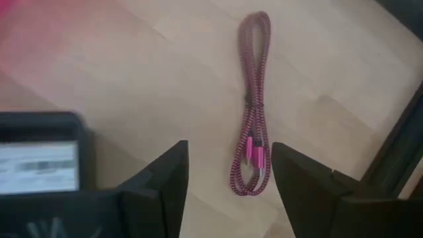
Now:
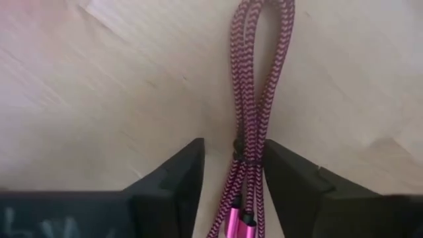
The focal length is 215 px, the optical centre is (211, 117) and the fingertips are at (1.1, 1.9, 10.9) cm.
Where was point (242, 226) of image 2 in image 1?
[255, 148]
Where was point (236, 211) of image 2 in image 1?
[251, 139]
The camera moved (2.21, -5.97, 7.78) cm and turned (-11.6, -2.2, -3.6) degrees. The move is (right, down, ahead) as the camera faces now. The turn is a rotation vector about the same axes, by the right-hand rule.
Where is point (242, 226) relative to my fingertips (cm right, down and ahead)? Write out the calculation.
Match in image 1: (255, 148)
Lens distortion: small
Without the rotation = (255, 148) rotated by (11.6, 2.2, 3.6) degrees = (263, 107)
Disparity in y = 107 - 226 = -119 px
Pixels from centre = 107 - 117 = -10 px
Depth = (focal length * move down - pixels from centre * move ahead) / disparity = (215 * (-5.97) - (-10) * 7.78) / (-119) = (-1283.55 - (-77.8)) / (-119) = -1205.75 / (-119) = 10.1 cm
Right of the camera = (x - centre x) * depth / focal length = (242 - 211) * 10.1 / 215 = 1.5 cm
Down from the camera = (y - centre y) * depth / focal length = (226 - 117) * 10.1 / 215 = 5.1 cm
From the fingertips = (right, down, depth) - fingertips = (1.5, 5.1, 10.1) - (1.1, 1.9, 10.9) = (0.4, 3.2, -0.8) cm
Between the fingers? no
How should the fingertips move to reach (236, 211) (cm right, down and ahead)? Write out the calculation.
Match in image 1: (251, 139)
Lens distortion: small
Without the rotation = (251, 139) rotated by (11.6, 2.2, 3.6) degrees = (259, 98)
Disparity in y = 98 - 211 = -113 px
Pixels from centre = 98 - 117 = -19 px
Depth = (focal length * move down - pixels from centre * move ahead) / disparity = (215 * (-5.97) - (-19) * 7.78) / (-113) = (-1283.55 - (-147.82)) / (-113) = -1135.73 / (-113) = 10.1 cm
Right of the camera = (x - centre x) * depth / focal length = (236 - 211) * 10.1 / 215 = 1.2 cm
Down from the camera = (y - centre y) * depth / focal length = (211 - 117) * 10.1 / 215 = 4.4 cm
From the fingertips = (right, down, depth) - fingertips = (1.2, 4.4, 10.1) - (1.1, 1.9, 10.9) = (0.1, 2.5, -0.8) cm
Between the fingers? no
